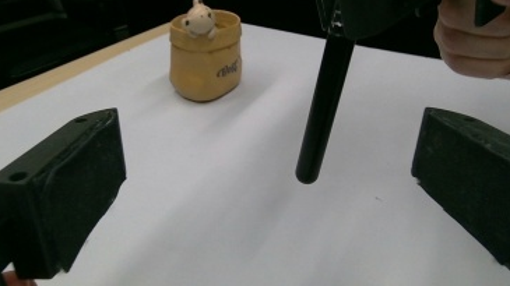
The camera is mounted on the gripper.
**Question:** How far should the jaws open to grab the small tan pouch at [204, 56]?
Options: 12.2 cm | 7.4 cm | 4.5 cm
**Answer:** 7.4 cm

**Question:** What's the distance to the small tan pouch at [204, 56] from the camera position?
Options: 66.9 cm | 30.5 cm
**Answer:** 30.5 cm

